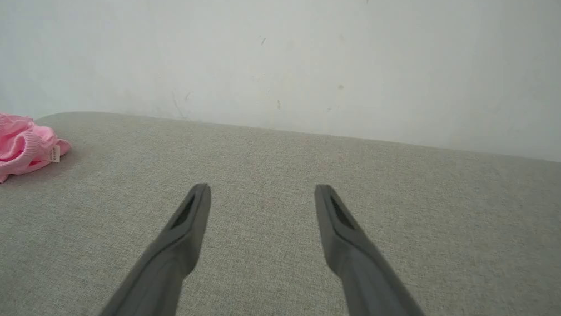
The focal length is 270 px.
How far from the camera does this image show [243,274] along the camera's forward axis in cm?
22.8

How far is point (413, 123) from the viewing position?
1.761 feet

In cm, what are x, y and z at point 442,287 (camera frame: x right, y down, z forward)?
(12.8, 10.3, 22.3)

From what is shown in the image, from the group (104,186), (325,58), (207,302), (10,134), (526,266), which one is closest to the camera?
(207,302)

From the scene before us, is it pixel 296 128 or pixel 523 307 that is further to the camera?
pixel 296 128

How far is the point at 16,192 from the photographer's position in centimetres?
31.7

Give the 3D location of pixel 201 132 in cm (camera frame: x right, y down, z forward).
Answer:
(-13.6, -4.5, 46.3)

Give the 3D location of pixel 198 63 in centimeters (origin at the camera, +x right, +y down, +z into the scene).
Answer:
(-17.9, -20.5, 58.3)

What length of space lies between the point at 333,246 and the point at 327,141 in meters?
0.351

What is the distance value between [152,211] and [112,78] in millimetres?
552

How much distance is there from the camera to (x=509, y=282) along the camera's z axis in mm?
227

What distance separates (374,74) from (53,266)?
52.8cm

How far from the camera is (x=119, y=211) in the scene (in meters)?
0.285

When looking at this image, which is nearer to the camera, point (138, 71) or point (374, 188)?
point (374, 188)

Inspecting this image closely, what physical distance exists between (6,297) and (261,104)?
494 mm

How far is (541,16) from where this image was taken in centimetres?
39.5

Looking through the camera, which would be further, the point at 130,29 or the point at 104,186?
the point at 130,29

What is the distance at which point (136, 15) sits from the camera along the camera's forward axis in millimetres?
556

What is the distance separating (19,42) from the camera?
0.684 m

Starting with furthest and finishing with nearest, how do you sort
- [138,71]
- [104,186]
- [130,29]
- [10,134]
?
[138,71] > [130,29] > [10,134] > [104,186]

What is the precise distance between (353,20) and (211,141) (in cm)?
31.1

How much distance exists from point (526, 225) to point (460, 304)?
0.454ft

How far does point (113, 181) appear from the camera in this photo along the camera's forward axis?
326 millimetres
